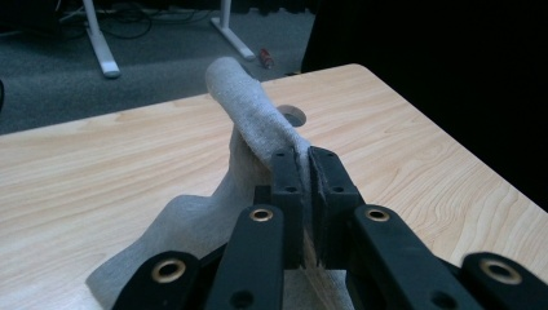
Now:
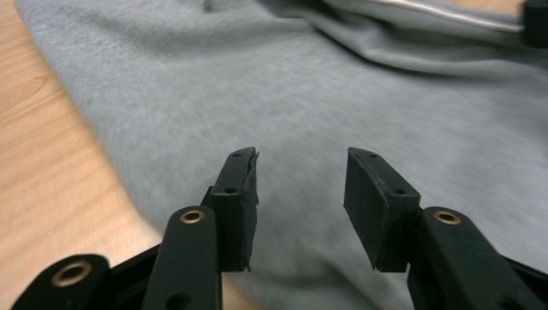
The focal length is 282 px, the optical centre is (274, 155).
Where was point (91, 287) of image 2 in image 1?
on the gripper
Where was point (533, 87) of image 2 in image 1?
out of view
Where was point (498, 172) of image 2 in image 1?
out of view
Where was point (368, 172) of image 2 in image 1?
on the gripper
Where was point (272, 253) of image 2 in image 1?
out of view
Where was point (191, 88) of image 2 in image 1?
out of view
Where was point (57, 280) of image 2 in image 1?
on the gripper
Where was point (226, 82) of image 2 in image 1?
out of view
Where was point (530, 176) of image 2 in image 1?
out of view
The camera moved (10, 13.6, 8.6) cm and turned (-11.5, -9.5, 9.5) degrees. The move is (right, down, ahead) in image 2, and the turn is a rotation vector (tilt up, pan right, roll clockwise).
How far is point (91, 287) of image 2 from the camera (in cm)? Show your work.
Same point in image 1: it moves with the camera, so can't triangulate
Depth ≈ 5.3 cm
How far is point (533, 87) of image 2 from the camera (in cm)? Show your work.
Same point in image 1: out of view, so can't triangulate
Depth ≈ 13.2 cm
